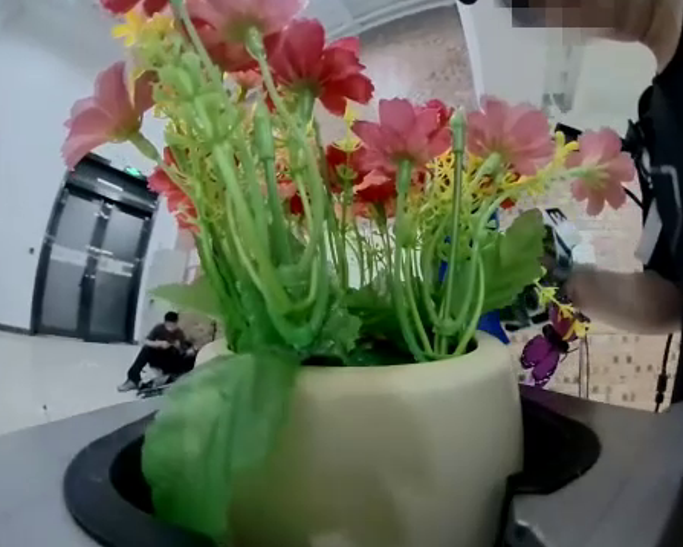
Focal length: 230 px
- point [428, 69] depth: 194.8 cm
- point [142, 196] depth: 364.4 cm
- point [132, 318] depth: 349.2 cm
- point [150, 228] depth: 381.9 cm
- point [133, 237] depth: 356.8 cm
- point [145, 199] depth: 370.3 cm
